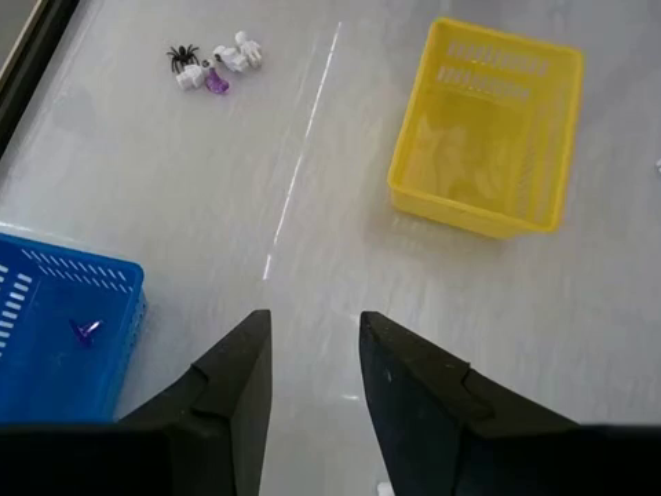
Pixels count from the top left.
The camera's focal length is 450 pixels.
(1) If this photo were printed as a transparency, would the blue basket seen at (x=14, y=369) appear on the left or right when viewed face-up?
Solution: Left
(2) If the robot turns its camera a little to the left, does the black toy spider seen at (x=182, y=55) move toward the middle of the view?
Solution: Yes
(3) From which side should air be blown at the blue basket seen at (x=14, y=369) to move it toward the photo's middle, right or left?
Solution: Left
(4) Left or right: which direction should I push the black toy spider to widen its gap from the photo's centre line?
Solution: Left
